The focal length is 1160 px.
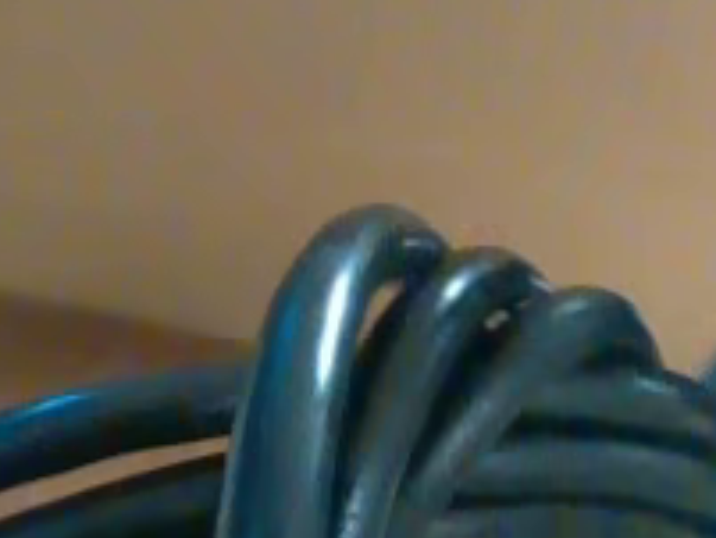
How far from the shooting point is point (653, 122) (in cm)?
78.5

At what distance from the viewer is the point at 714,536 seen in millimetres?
121

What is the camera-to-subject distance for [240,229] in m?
0.84

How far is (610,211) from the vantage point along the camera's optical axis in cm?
81.4

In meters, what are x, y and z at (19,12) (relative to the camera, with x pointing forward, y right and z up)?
(0.787, -0.233, 0.176)

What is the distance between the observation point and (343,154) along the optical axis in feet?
2.67

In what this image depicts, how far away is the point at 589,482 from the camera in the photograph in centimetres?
11.3

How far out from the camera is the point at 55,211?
0.85 metres

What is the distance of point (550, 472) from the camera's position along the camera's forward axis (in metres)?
0.11

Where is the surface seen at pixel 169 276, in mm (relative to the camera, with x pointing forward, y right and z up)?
(862, -143, -6)

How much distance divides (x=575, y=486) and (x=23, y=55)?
755 mm

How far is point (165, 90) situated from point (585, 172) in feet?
0.97

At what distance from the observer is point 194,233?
84.8cm

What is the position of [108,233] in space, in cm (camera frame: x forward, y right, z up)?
(85.3, -18.6, 2.6)
